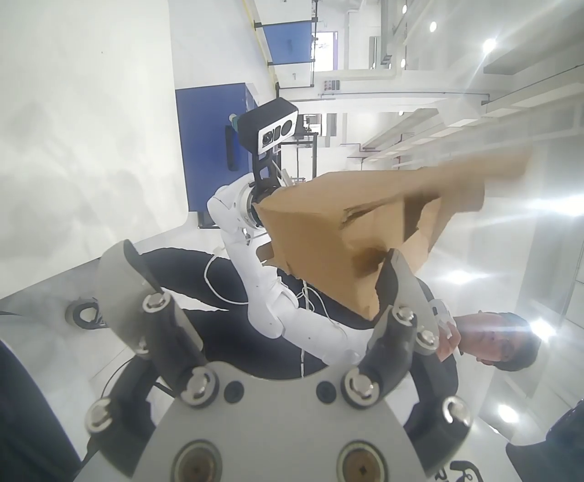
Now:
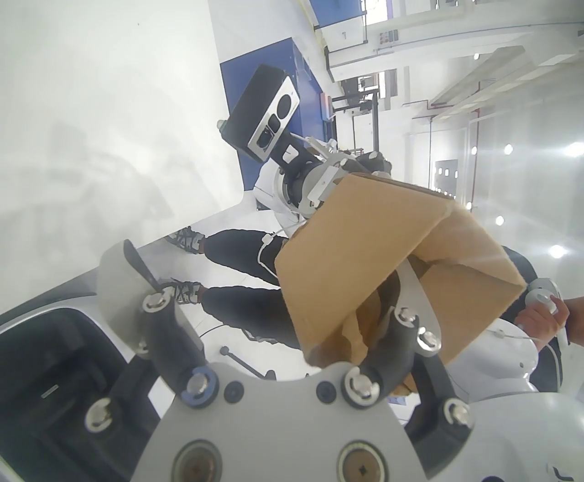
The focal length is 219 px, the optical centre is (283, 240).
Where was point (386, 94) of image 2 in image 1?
[327, 133]
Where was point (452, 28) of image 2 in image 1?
[383, 86]
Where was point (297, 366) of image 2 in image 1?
hidden
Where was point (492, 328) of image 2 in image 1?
hidden
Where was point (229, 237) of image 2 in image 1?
[168, 255]
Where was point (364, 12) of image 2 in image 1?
[313, 59]
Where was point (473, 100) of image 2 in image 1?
[396, 149]
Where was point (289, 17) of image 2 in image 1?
[246, 49]
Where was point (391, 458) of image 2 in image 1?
on the gripper
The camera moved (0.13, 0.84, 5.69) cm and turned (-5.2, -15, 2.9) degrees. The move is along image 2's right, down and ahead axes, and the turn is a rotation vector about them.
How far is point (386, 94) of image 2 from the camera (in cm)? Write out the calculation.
Match in image 1: (327, 133)
Lens distortion: small
With the camera's turn undone = (327, 133) rotated by (5.2, 15, -2.9) degrees = (389, 91)
Disparity in x = 389 − 386 = 3 px, too small to triangulate
Estimated depth ≈ 599.5 cm
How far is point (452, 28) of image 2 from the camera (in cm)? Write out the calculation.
Match in image 1: (383, 86)
Lens distortion: too large to triangulate
Estimated depth ≈ 385.4 cm
